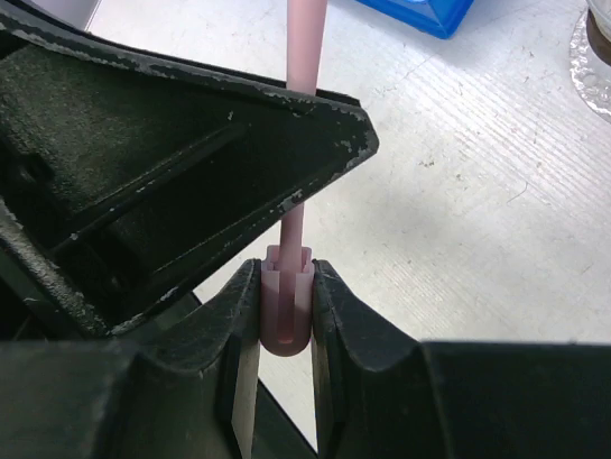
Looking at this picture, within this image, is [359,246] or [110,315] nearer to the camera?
[110,315]

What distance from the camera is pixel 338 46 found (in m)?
0.40

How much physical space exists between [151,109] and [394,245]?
30.7 cm

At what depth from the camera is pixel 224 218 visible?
0.353 ft

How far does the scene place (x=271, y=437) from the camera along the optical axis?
1.448ft

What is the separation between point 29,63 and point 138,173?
30mm

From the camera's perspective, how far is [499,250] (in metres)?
0.34

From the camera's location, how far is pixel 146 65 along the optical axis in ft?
0.29

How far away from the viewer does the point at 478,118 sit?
342 mm

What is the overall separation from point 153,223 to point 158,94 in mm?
29

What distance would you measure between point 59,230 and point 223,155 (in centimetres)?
3.9

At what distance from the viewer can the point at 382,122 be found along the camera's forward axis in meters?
0.38

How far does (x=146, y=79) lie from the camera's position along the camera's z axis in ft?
0.30

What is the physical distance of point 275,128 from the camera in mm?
105

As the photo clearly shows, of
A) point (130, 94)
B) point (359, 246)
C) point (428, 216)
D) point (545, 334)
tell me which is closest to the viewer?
point (130, 94)

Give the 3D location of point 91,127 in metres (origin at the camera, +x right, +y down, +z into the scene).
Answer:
(-0.045, -0.021, 0.090)

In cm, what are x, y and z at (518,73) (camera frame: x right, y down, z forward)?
(15.9, -11.6, 32.7)

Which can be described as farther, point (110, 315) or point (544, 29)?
point (544, 29)

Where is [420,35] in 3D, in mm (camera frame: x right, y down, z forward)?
(96, -161, 361)

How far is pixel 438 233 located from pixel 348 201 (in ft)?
0.28

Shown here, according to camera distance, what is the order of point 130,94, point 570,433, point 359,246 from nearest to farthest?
point 570,433 < point 130,94 < point 359,246

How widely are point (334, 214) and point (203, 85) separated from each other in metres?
0.31

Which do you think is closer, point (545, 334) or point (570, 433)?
point (570, 433)
